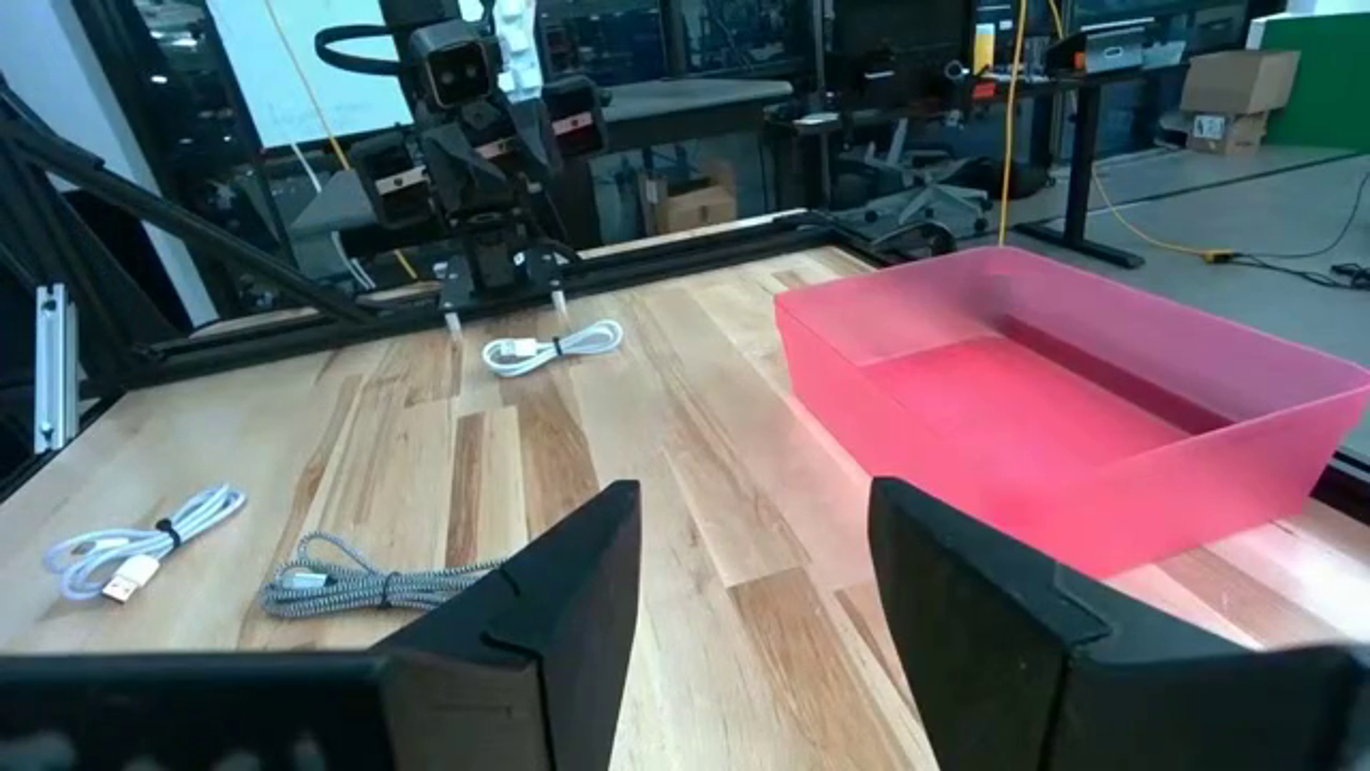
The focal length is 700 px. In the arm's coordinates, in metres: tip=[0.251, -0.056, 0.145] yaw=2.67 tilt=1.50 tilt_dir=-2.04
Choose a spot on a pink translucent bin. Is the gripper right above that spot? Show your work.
Pink translucent bin: pixel (1071, 407)
Spot straight below the gripper: below the picture
Gap right in the picture ≈ 0.205 m
Gap up in the picture ≈ 0.294 m
Picture right, in the arm's axes = (cos(yaw), sin(yaw)) = (cos(2.67), sin(2.67)) = (-0.891, 0.454)
Picture up, in the arm's axes = (-sin(yaw), cos(yaw)) = (-0.454, -0.891)
Move = gap right · picture right + gap up · picture up = 0.205 · (-0.891, 0.454) + 0.294 · (-0.454, -0.891) = (-0.316, -0.169) m
Goal = tip + move = (0.251, -0.056) + (-0.316, -0.169) = (-0.065, -0.225) m
Distance to move = √((-0.316)² + (-0.169)²) = 0.358 m
Lined up (within 0.02 m)? 0.358 ≥ 0.02, so no
